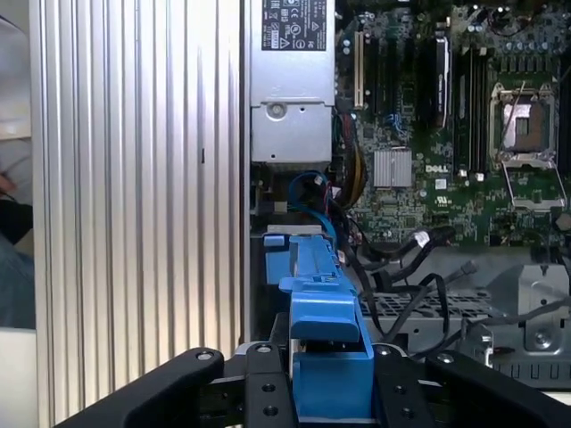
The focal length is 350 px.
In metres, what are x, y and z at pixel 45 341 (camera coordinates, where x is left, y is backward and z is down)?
(0.317, -0.459, 0.162)

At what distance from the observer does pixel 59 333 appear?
0.457 m

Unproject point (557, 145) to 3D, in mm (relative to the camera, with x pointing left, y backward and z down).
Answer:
(-319, -410, -85)

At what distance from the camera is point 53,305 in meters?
0.456

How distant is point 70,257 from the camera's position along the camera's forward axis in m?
0.452

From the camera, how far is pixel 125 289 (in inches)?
17.88

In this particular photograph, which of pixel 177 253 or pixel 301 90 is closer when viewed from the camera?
pixel 301 90

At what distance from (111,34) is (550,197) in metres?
0.575

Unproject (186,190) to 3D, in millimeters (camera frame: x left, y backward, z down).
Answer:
(127, -446, -35)

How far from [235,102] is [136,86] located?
129 millimetres

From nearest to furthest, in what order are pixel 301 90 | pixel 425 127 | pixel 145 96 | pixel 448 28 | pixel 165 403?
pixel 165 403
pixel 301 90
pixel 448 28
pixel 425 127
pixel 145 96

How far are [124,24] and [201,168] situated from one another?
0.206 m

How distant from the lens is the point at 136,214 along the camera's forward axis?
1.473 feet

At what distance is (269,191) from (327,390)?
249 millimetres

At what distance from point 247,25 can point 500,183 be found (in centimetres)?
33.7

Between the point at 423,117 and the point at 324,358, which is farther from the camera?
the point at 423,117

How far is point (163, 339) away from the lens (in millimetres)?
454

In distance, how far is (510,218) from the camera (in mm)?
413

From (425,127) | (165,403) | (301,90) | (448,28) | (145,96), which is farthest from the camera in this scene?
(145,96)

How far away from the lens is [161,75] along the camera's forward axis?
17.40 inches

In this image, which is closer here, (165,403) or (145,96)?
(165,403)

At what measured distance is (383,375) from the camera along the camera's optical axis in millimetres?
100

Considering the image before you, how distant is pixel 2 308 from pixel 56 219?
44.0 cm
